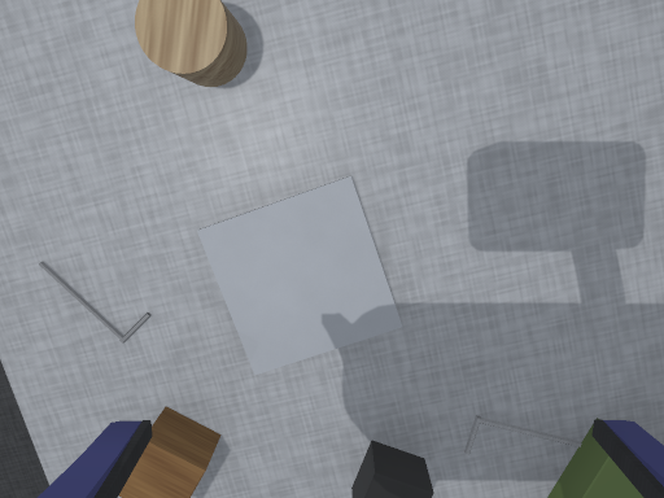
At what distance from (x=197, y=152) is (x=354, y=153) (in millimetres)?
93

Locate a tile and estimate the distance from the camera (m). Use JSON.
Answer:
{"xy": [301, 276], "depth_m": 0.315}

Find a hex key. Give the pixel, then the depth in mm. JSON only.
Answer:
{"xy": [92, 310], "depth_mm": 323}

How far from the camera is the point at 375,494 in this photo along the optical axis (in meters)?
0.305

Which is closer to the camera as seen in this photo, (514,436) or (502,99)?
(502,99)

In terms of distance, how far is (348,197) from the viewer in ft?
1.001

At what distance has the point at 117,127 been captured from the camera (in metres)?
0.305

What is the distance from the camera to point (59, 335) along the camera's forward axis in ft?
1.082

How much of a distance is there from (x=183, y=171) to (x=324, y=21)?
0.119 metres

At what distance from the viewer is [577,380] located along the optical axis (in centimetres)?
32.8

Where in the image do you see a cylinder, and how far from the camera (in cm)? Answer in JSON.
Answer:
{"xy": [192, 39], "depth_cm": 24.5}

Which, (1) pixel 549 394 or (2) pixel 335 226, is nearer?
(2) pixel 335 226

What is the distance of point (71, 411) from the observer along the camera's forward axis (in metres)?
0.339

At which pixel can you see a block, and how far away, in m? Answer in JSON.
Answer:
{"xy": [392, 475], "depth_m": 0.307}

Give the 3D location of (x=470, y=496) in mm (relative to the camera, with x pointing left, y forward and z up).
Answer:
(-92, 345, -164)

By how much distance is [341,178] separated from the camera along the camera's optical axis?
0.308 meters

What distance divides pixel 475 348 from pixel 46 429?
0.935 feet

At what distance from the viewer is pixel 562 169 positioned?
0.999 ft

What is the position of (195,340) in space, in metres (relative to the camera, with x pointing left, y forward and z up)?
(0.087, 0.329, -0.058)

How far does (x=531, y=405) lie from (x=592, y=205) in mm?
131
